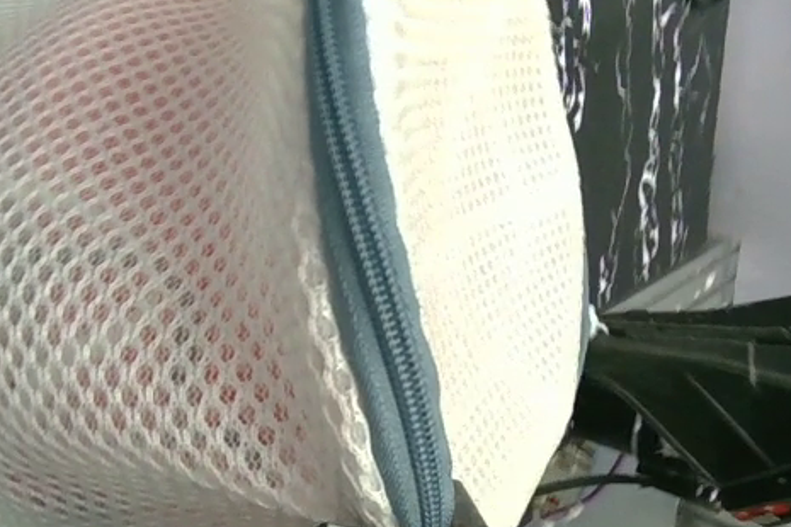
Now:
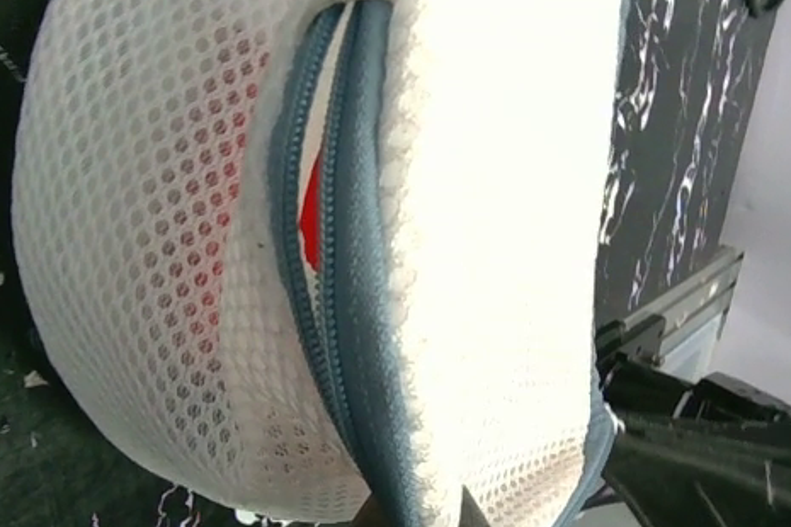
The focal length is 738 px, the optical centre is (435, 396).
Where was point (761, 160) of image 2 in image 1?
[742, 147]
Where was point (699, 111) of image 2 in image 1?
[649, 106]
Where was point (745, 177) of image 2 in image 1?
[730, 166]
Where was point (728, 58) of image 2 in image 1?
[676, 51]
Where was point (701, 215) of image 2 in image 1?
[675, 207]
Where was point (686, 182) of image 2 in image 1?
[647, 177]
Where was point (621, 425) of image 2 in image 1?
moved
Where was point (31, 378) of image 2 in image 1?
out of view
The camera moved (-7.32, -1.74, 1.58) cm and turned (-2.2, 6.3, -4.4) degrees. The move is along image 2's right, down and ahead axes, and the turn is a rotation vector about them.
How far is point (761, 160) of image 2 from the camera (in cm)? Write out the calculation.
In image 1: (742, 147)
Lens distortion: small
With the camera's turn undone = (742, 147) rotated by (2.2, -6.3, 4.4) degrees = (672, 146)
Parallax in x = 672 - 761 = -89 px
Pixels from centre = 672 - 435 = 237 px
Depth = (focal length * move right - pixels from centre * move ahead) / parallax = (738 * (-7.32) - 237 * 1.58) / (-89) = (-5402.16 - 374.46) / (-89) = -5776.62 / (-89) = 64.9 cm
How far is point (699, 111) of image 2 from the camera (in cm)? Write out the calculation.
In image 1: (649, 106)
Lens distortion: small
With the camera's turn undone = (649, 106) rotated by (2.2, -6.3, 4.4) degrees = (588, 95)
Parallax in x = 588 - 699 = -111 px
Pixels from centre = 588 - 435 = 153 px
Depth = (focal length * move right - pixels from centre * move ahead) / parallax = (738 * (-7.32) - 153 * 1.58) / (-111) = (-5402.16 - 241.74) / (-111) = -5643.9 / (-111) = 50.8 cm
